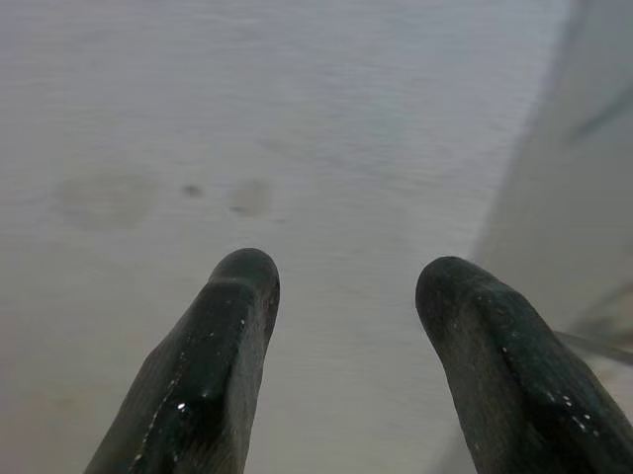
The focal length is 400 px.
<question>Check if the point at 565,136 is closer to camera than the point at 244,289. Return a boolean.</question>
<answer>False</answer>
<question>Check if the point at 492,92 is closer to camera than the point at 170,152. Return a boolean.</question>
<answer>True</answer>
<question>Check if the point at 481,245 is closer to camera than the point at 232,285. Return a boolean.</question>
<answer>False</answer>
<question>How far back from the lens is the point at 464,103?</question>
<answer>About 212 millimeters</answer>
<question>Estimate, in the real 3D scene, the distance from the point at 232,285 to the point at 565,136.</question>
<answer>About 207 millimeters</answer>
